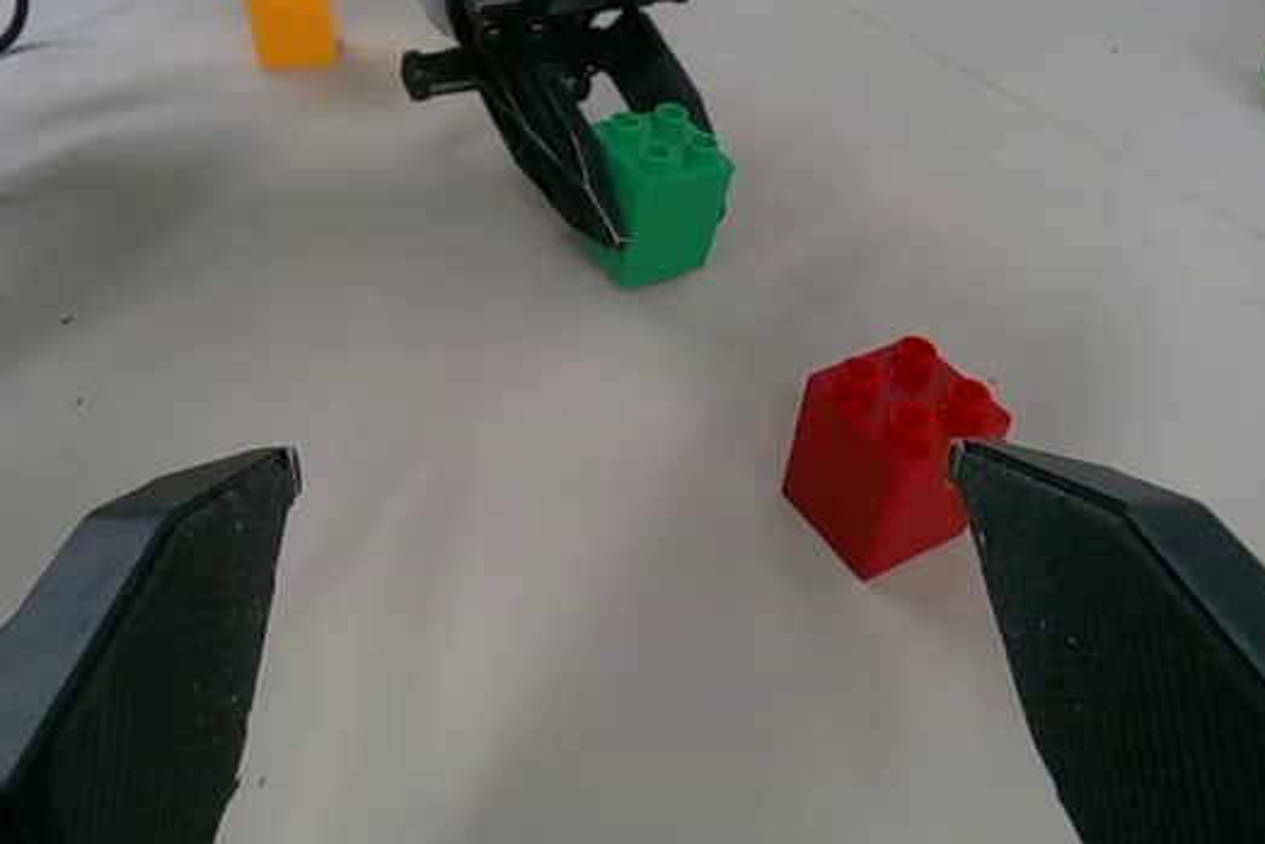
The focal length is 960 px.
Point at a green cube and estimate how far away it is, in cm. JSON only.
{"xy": [673, 170], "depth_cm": 28.1}
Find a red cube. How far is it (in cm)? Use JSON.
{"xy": [881, 414], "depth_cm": 21.2}
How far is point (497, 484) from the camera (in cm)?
25.4
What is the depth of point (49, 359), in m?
0.289
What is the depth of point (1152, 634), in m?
0.069
